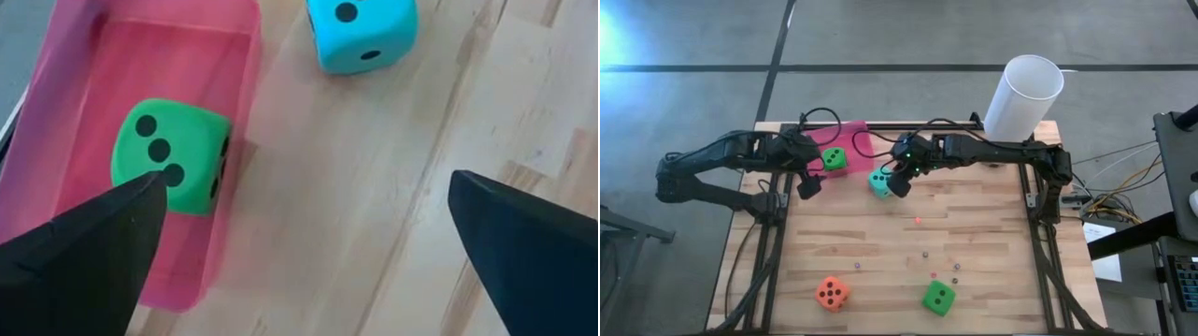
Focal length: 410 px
What is the depth value of the pink tray at pixel (81, 35)? (Unit: centimetres) Round it. Reply in plain English.

The distance from the camera to the pink tray at pixel (81, 35) is 40cm.

Where does the pink tray at pixel (81, 35) sit laterally compared with the fingertips? (Unit: centimetres) Round it. Reply in plain English.

The left/right displacement of the pink tray at pixel (81, 35) relative to the tool tip is 20cm to the left.

